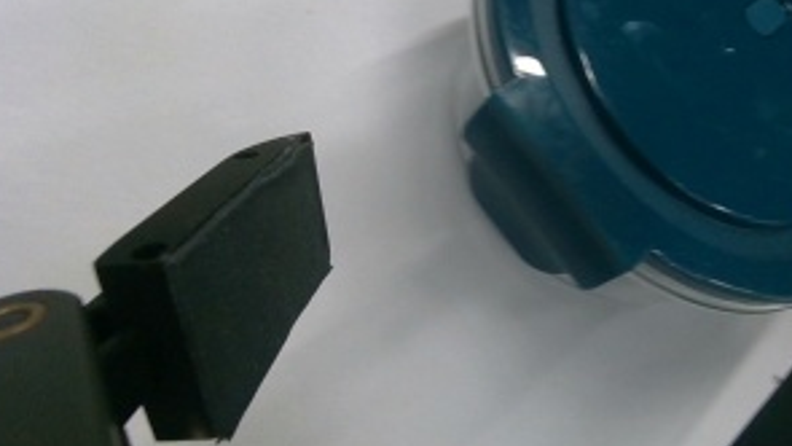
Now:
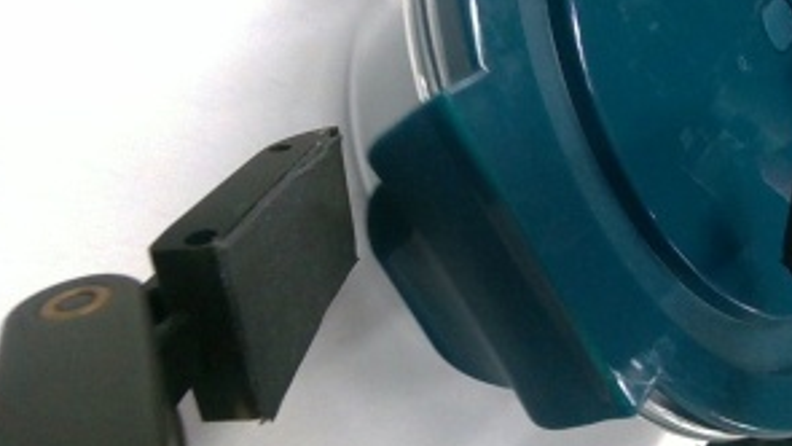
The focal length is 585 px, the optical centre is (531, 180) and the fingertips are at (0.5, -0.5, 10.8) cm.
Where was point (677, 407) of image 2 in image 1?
[678, 273]
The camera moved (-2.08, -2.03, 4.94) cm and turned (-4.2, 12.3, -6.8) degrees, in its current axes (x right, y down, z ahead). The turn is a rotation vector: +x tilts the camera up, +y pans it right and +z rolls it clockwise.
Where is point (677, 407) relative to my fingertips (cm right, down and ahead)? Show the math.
In image 1: (678, 273)
Lens distortion: small
Without the rotation = (678, 273) rotated by (4.2, -12.3, 6.8) degrees = (540, 236)
Parallax in y = 236 − 407 = -171 px
Pixels from centre = 236 − 180 = 56 px
Depth = (focal length × move down − pixels from centre × move ahead) / parallax = (585 × (-2.03) − 56 × 4.94) / (-171) = (-1187.55 − 276.64) / (-171) = -1464.19 / (-171) = 8.6 cm
Right of the camera = (x − centre x) × depth / focal length = (677 − 531) × 8.6 / 585 = 2.1 cm
Down from the camera = (y − centre y) × depth / focal length = (407 − 180) × 8.6 / 585 = 3.3 cm
From the fingertips = (right, down, depth) − fingertips = (2.1, 3.3, 8.6) − (0.5, -0.5, 10.8) = (1.6, 3.8, -2.2) cm
Is that point where the fingertips would close? no
